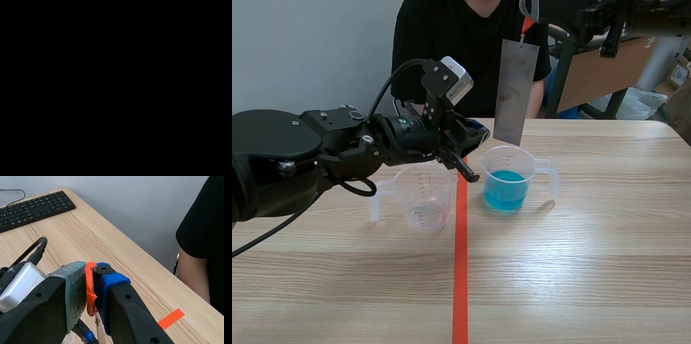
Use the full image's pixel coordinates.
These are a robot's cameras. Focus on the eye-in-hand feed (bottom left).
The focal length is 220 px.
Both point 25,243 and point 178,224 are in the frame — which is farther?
point 178,224

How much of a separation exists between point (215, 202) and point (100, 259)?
0.310 metres

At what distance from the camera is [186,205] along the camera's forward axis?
87.6 cm

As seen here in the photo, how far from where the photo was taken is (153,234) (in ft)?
3.233

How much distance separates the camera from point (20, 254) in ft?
1.971

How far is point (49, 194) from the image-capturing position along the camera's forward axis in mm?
800

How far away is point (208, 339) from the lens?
42.4 centimetres

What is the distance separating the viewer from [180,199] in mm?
860

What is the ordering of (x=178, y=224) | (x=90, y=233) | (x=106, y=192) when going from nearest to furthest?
(x=90, y=233) < (x=106, y=192) < (x=178, y=224)

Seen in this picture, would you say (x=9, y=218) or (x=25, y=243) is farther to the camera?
(x=9, y=218)

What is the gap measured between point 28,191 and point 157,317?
0.738m

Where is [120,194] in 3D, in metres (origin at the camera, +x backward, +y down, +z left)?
(-0.865, -0.253, -0.033)

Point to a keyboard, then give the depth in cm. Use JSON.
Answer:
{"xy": [6, 216], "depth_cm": 70.7}

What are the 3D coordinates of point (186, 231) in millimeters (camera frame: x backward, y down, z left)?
(-615, -77, -207)

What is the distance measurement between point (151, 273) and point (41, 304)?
1.588 ft

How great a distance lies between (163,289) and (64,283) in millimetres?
442

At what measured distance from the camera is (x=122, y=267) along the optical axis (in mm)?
566

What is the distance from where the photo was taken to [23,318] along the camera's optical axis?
71 millimetres
